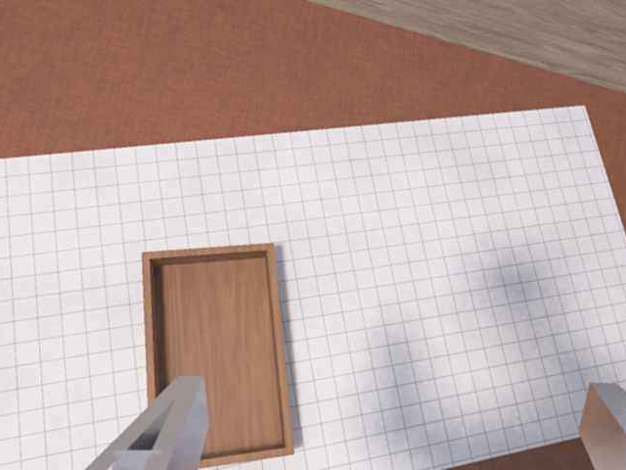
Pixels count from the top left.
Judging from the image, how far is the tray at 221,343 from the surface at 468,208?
~21.2 cm
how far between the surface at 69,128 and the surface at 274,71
~15.6 cm
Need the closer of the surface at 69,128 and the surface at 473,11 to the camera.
the surface at 69,128
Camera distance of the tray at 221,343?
~38.8 cm
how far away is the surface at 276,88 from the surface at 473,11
~121.3 cm
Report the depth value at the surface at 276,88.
~44.9 cm
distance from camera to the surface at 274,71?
~45.3 cm
